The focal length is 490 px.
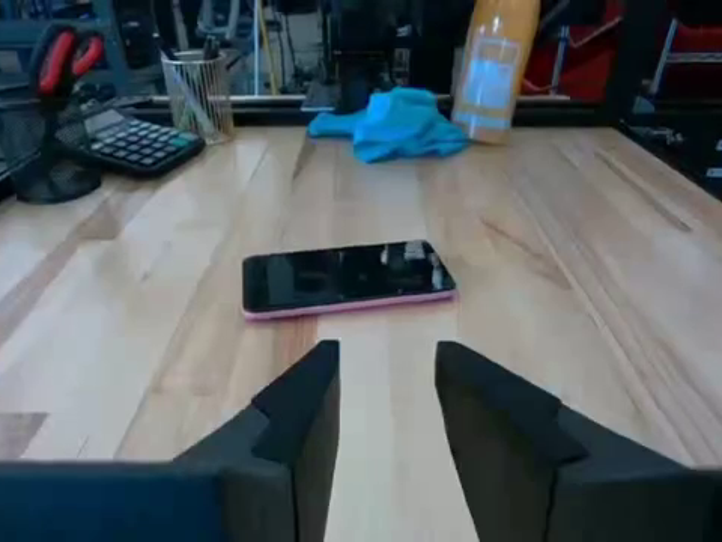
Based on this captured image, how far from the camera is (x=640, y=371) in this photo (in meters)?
0.29

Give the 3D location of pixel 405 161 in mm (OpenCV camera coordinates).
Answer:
(53, -130, 586)

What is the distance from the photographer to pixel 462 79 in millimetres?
624

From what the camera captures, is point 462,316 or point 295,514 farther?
point 462,316

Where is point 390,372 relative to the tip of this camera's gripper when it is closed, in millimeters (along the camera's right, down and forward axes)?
(11, 41, 184)

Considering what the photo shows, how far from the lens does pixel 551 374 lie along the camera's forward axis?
0.961 ft

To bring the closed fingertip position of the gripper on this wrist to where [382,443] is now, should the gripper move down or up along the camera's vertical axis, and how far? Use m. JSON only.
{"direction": "down", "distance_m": 0.069}

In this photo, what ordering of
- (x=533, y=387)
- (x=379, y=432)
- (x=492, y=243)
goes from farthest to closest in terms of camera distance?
(x=492, y=243)
(x=379, y=432)
(x=533, y=387)

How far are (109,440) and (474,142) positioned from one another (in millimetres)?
552

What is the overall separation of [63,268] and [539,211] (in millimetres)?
428

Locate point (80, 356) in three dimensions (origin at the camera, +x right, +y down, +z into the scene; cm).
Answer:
(-18.1, 5.5, 30.7)

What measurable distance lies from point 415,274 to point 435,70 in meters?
0.93

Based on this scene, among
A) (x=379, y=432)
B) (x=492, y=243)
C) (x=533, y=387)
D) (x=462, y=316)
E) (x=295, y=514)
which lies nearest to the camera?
(x=295, y=514)

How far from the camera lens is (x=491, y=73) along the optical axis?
0.60 metres

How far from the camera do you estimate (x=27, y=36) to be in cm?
295.6

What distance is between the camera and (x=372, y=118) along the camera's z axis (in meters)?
0.60

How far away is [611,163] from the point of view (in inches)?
22.60

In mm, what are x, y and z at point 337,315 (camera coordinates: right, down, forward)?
(-17, 31, 341)

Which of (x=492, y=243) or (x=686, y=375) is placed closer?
(x=686, y=375)

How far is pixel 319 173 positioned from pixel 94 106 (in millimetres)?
354

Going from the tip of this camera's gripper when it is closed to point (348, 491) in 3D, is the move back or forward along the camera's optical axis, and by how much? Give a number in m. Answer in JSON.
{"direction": "forward", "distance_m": 0.119}

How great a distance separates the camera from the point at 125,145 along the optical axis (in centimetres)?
58.7

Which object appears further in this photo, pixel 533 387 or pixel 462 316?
pixel 462 316

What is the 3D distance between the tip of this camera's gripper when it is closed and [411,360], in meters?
0.20

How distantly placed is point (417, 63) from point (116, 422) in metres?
1.09

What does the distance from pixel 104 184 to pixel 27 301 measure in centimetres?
22.9

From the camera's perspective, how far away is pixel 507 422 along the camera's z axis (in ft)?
0.23
